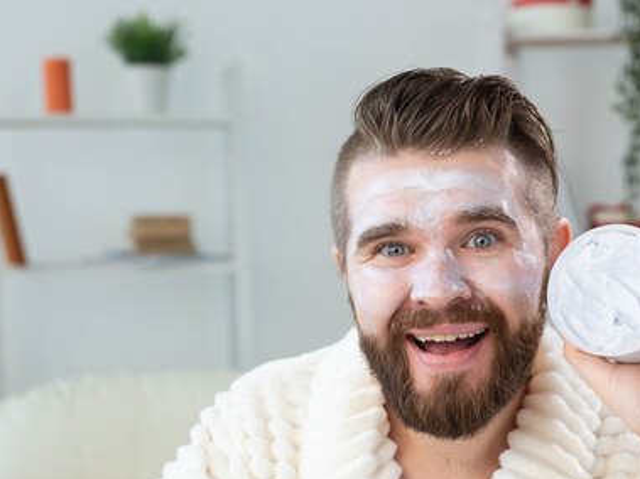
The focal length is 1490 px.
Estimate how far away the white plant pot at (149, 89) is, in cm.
340.4
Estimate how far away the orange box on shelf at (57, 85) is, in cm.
336.1
